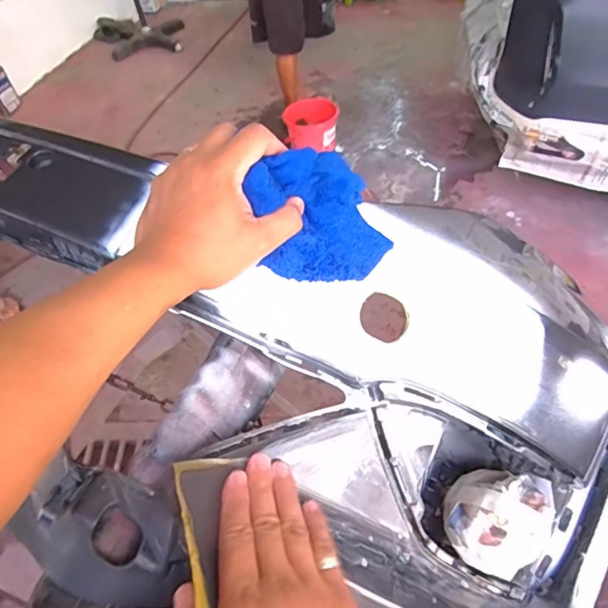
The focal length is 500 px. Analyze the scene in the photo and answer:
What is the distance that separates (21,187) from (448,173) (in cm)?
212.1

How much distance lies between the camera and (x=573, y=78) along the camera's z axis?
148.8cm

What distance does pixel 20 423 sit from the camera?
25.1cm

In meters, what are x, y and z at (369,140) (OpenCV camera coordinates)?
(0.341, -0.844, 2.586)

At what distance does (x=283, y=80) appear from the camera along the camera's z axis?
8.232ft

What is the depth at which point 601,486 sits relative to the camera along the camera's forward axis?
1.812 feet

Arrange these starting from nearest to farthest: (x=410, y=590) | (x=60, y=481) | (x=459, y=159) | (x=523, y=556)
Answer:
(x=60, y=481) < (x=410, y=590) < (x=523, y=556) < (x=459, y=159)

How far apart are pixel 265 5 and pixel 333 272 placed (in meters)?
2.185

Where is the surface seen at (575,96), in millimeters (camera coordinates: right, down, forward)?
(822, -629, 1515)

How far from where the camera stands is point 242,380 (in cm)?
42.0

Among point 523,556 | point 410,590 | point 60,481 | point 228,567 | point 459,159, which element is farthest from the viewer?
point 459,159

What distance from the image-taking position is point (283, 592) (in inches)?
11.75

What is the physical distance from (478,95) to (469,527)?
1.745 m

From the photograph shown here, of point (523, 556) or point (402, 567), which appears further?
point (523, 556)

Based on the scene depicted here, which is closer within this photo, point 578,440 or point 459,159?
point 578,440

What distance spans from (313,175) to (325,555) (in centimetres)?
28.4

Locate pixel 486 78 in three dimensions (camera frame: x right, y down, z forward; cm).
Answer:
(65.1, -80.9, 179.0)

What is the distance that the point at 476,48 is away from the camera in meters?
1.917

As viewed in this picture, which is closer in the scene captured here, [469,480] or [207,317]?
[207,317]

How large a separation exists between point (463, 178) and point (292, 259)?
2.064m

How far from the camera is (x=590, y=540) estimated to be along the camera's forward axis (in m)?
0.529

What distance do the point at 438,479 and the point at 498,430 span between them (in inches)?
3.94

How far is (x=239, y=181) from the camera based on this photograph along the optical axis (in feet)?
1.208
